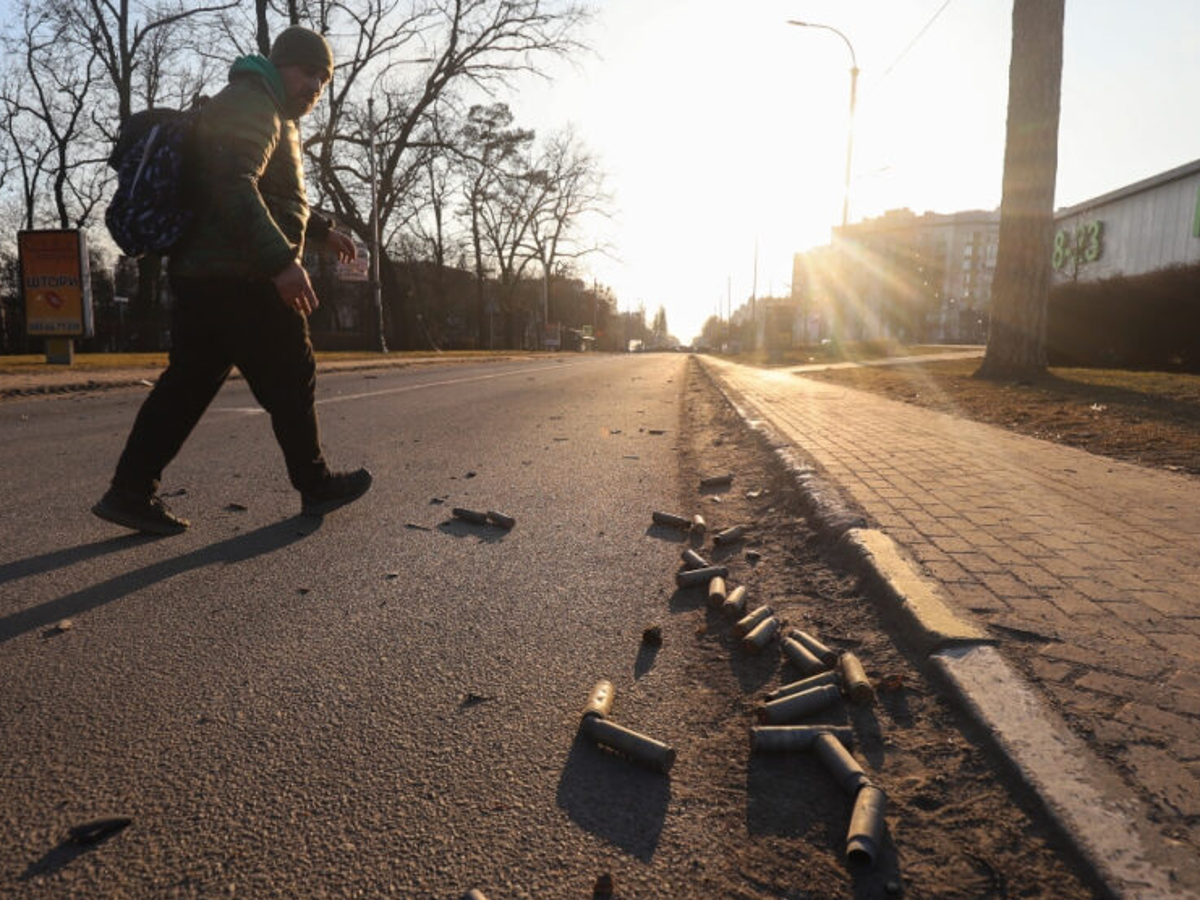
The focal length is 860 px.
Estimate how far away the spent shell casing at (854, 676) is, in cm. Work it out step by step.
Edge pixels: (843, 652), (864, 701)
Physical size ≈ 14.8 cm
Apparent size = sqrt((864 - 843)^2 + (701 - 652)^2) = 53 px
Depth = focal length * physical size / apparent size = 860 * 14.8 / 53 = 240.2 cm
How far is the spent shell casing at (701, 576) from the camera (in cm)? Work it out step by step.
Edge pixels: (675, 581), (727, 571)
Physical size ≈ 21.6 cm
Apparent size = sqrt((727 - 675)^2 + (581 - 571)^2) = 53 px
Depth = focal length * physical size / apparent size = 860 * 21.6 / 53 = 350.5 cm
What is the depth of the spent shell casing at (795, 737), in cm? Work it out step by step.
Edge pixels: (749, 739), (853, 737)
Physical size ≈ 25.1 cm
Apparent size = sqrt((853 - 749)^2 + (739 - 737)^2) = 104 px
Depth = focal length * physical size / apparent size = 860 * 25.1 / 104 = 207.6 cm
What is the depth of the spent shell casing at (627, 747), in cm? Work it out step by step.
Edge pixels: (580, 723), (674, 762)
Physical size ≈ 23.9 cm
Apparent size = sqrt((674 - 580)^2 + (762 - 723)^2) = 102 px
Depth = focal length * physical size / apparent size = 860 * 23.9 / 102 = 201.5 cm
